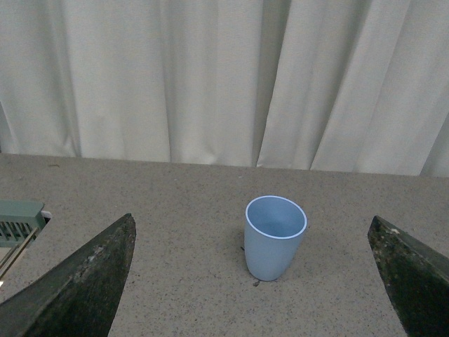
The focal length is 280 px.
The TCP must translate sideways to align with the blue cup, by five centimetres right.
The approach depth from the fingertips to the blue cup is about sixteen centimetres.
